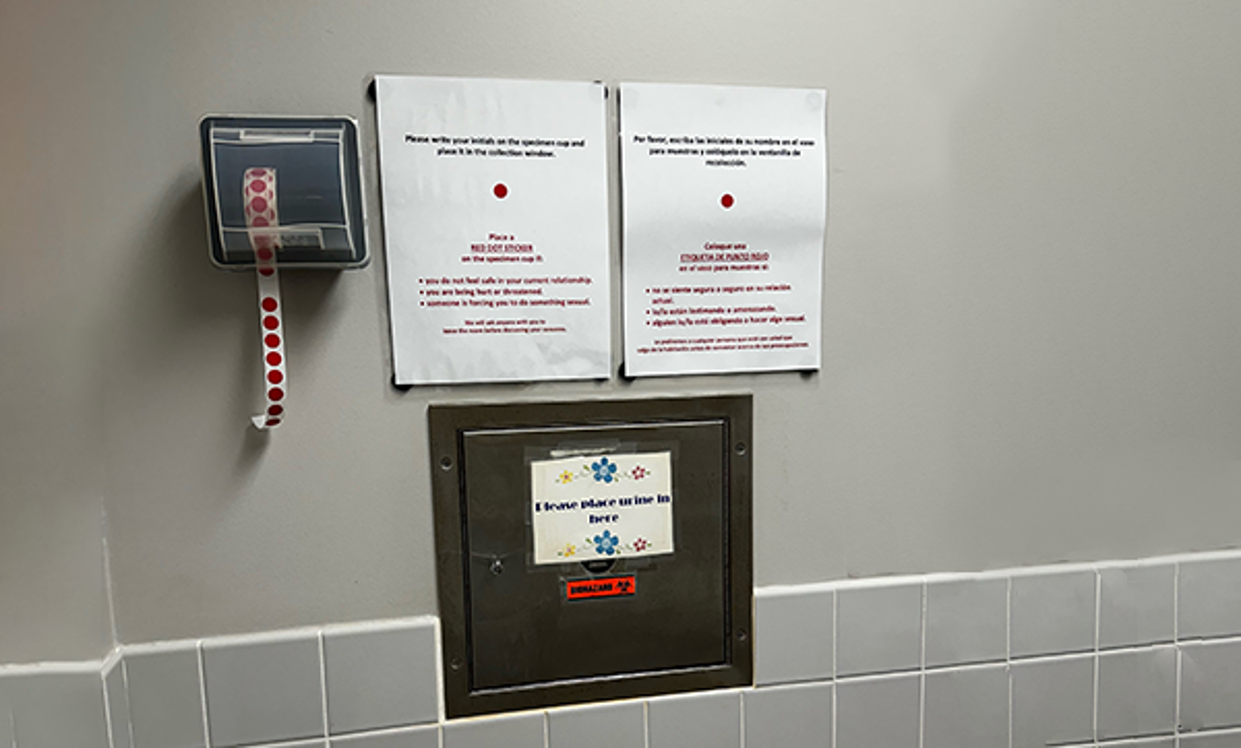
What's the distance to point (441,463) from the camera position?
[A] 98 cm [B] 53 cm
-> A
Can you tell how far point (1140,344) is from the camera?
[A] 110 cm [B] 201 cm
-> A
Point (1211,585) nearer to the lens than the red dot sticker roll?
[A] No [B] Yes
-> A
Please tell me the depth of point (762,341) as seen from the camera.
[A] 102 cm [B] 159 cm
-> A
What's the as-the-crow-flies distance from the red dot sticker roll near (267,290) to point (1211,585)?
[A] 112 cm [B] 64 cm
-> A
